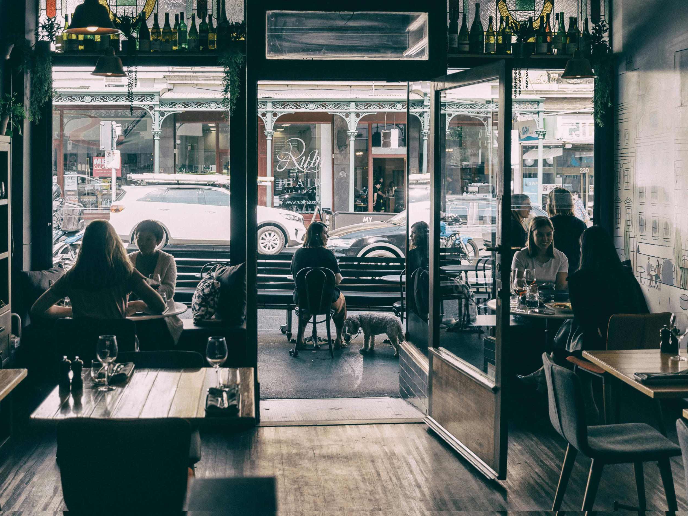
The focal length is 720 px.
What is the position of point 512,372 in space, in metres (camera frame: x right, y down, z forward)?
(1.17, 0.79, 4.96)

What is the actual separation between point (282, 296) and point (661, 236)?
349 cm

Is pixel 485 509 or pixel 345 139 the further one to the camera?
pixel 345 139

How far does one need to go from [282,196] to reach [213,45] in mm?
7575

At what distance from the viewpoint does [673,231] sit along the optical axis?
4863 mm

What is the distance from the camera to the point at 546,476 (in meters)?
3.62

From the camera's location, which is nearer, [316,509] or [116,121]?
[316,509]

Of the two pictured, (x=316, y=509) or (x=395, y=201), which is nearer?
(x=316, y=509)

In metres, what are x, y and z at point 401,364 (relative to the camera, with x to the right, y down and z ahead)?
(0.43, 0.79, 5.33)

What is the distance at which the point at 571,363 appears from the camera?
14.3ft

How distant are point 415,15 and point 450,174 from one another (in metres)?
1.01

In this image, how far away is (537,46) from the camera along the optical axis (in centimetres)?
562

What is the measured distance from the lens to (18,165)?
17.7 feet

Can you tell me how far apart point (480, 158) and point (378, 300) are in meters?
3.95

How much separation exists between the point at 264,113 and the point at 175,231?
6.35 meters

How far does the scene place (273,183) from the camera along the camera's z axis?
12881 millimetres

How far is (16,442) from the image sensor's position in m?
4.10

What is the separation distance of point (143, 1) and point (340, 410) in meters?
3.39

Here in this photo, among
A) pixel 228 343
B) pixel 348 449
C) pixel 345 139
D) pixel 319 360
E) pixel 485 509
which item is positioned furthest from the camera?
pixel 345 139

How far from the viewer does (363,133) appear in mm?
13699

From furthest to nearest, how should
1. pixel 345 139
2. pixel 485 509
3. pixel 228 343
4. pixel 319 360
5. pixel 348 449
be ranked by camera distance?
pixel 345 139 → pixel 319 360 → pixel 228 343 → pixel 348 449 → pixel 485 509

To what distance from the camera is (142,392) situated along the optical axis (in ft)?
9.17

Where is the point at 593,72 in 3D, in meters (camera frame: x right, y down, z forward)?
(1.88, -1.40, 5.40)
